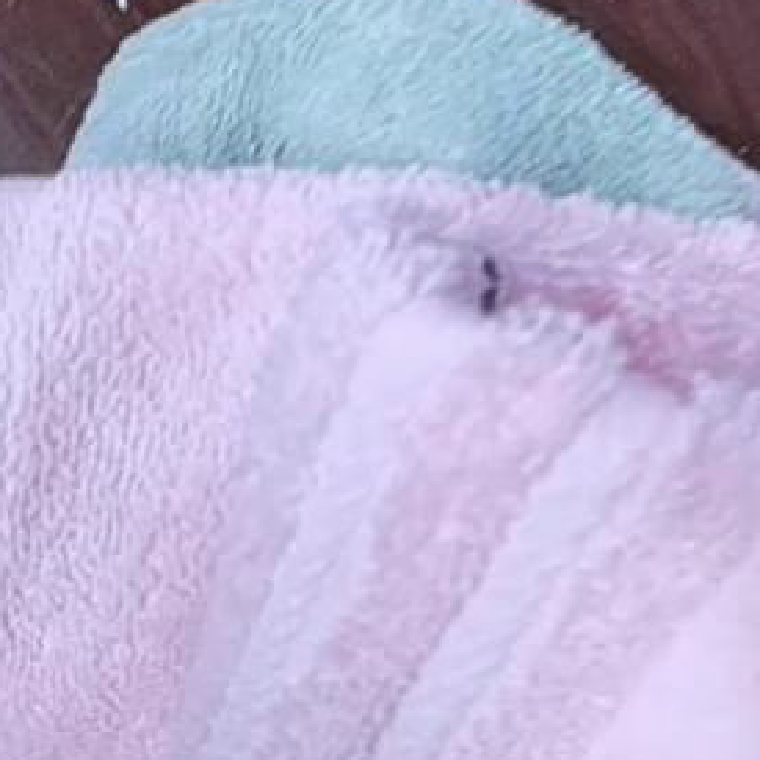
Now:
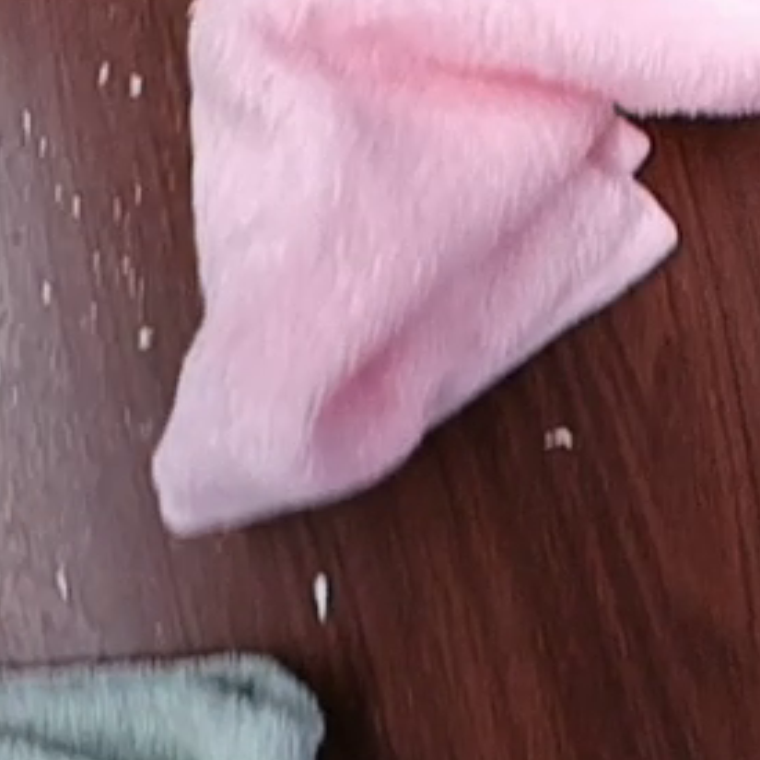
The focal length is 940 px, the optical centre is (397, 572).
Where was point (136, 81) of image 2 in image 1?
out of view
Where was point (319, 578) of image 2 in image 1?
out of view
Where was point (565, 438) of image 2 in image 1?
out of view
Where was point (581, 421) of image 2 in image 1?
out of view
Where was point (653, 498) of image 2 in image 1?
out of view
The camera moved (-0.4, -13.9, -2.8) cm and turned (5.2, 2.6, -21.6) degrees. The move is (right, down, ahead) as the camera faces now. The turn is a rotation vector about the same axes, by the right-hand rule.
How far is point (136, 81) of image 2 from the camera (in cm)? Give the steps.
In image 1: out of view, so can't triangulate
Estimated depth ≈ 21.3 cm
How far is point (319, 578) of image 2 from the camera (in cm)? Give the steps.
In image 1: out of view, so can't triangulate
Estimated depth ≈ 22.2 cm
